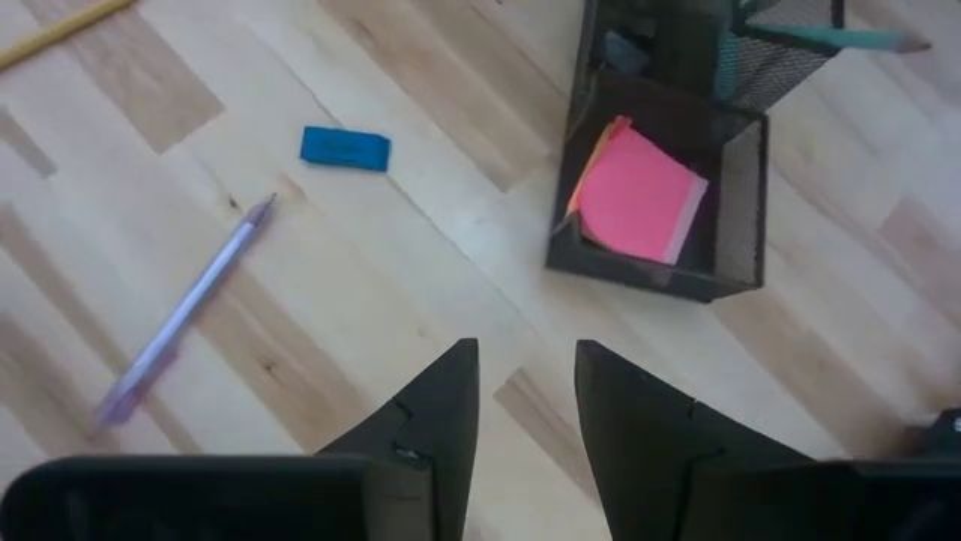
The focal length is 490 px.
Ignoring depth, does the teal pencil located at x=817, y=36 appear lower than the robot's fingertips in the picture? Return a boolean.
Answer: false
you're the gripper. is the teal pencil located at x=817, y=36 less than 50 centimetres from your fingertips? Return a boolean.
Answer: true
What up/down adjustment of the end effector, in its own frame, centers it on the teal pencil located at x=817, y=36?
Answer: 8.0 centimetres up
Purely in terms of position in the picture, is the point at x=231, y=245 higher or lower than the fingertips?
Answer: higher
